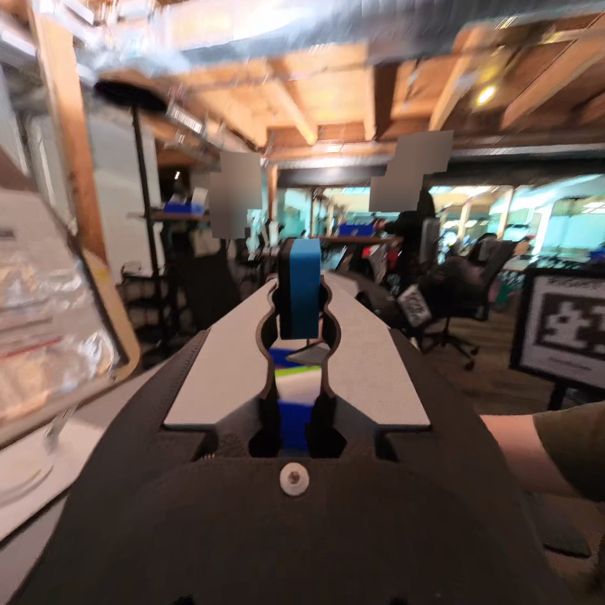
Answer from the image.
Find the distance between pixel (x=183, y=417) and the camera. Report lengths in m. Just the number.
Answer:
0.066
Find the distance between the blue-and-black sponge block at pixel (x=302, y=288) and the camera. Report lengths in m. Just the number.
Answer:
0.125
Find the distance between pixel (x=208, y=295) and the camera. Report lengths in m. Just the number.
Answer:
1.191
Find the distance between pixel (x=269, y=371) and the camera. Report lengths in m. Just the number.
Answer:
0.078
